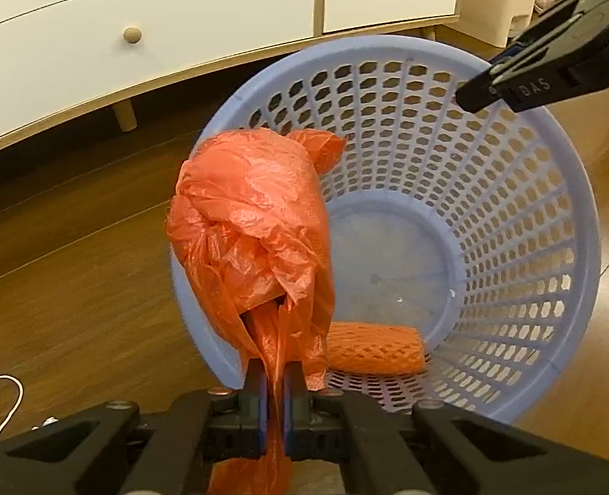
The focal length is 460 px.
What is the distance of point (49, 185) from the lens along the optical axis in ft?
1.977

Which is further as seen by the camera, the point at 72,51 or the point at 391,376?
the point at 72,51

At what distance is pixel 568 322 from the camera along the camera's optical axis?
0.230 metres

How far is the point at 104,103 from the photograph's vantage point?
546 millimetres

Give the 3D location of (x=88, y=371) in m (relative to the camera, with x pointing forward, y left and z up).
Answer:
(0.395, 0.206, -0.119)

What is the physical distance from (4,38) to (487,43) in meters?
1.113

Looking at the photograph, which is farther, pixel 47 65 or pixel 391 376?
pixel 47 65

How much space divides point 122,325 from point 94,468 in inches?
15.80

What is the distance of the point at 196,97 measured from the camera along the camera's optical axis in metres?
0.782

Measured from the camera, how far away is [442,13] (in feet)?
2.624

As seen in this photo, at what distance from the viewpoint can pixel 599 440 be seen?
1.155ft

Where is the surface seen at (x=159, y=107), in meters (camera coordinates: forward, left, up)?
(0.761, 0.255, 0.249)

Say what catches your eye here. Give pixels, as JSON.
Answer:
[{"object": "tilted perforated blue plastic basket", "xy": [508, 210]}]

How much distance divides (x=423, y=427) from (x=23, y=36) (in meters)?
0.560

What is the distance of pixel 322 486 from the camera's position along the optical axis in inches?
12.89

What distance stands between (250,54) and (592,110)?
75.7cm

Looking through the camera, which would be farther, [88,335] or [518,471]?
[88,335]

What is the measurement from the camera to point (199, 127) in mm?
705
